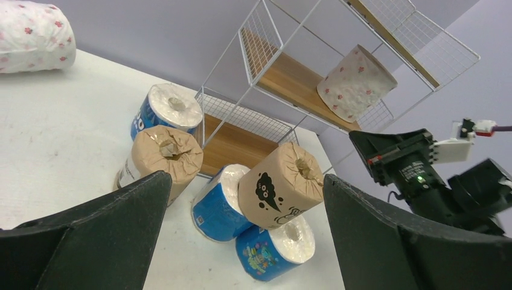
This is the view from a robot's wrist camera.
The gripper backs away from the blue roll at (221,222) by moving to the right.
The gripper backs away from the printed brown roll at (281,185) by moving to the left.
